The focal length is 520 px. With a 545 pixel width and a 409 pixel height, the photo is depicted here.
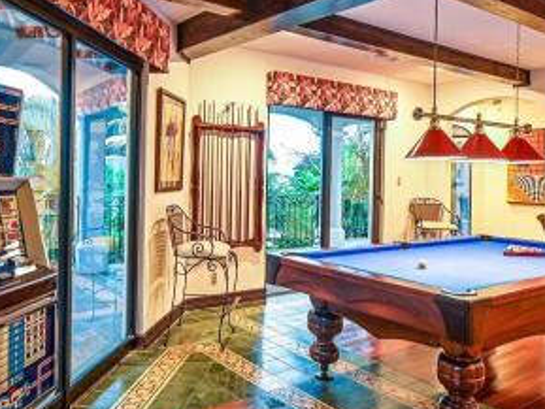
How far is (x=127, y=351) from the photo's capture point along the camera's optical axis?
3887mm

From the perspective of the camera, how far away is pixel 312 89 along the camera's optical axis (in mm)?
5850

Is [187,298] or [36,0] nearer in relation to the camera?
[36,0]

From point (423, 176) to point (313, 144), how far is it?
1925 mm

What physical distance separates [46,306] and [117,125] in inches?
107

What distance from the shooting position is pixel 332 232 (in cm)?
665

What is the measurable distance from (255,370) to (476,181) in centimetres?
620

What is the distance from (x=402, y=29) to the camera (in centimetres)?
464

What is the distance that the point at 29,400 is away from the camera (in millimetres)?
1338

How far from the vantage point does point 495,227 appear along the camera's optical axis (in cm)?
865

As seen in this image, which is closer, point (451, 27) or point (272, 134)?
point (451, 27)

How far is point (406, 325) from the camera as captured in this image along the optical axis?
2694 millimetres

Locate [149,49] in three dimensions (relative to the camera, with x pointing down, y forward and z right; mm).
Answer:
(-1086, 3534, -865)

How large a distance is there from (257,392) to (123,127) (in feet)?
7.05

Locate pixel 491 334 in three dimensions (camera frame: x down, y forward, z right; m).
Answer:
(0.59, 2.50, 0.99)

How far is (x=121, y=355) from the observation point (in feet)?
12.4

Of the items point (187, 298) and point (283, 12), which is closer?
point (283, 12)

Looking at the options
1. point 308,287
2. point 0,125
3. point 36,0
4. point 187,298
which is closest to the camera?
point 0,125

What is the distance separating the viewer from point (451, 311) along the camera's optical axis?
8.00ft

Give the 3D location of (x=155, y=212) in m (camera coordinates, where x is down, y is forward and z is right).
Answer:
(0.06, 4.22, -0.97)

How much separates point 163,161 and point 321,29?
167 cm

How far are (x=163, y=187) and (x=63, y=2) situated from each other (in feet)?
7.12

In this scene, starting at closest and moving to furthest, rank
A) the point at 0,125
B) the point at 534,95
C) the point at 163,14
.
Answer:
the point at 0,125, the point at 163,14, the point at 534,95
